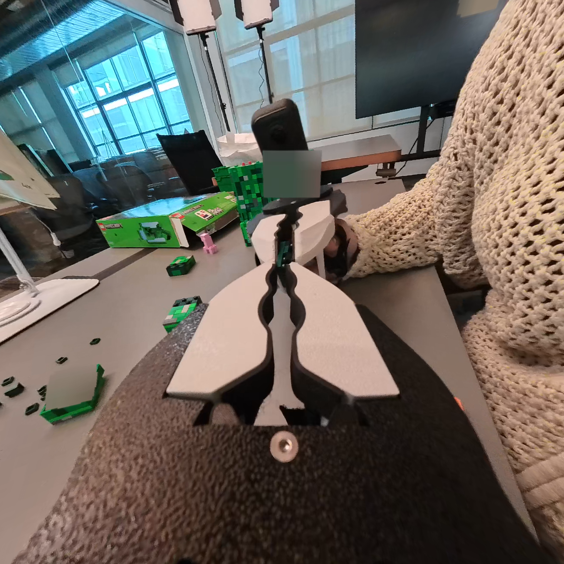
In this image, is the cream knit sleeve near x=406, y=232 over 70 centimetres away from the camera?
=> No
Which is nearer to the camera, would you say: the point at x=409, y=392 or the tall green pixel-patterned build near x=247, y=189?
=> point at x=409, y=392
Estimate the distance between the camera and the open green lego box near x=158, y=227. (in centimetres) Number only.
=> 53.1
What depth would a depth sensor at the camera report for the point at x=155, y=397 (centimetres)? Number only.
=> 6.2
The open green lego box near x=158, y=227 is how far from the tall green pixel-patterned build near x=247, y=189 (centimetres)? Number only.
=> 23.9
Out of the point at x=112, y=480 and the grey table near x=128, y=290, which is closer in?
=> point at x=112, y=480
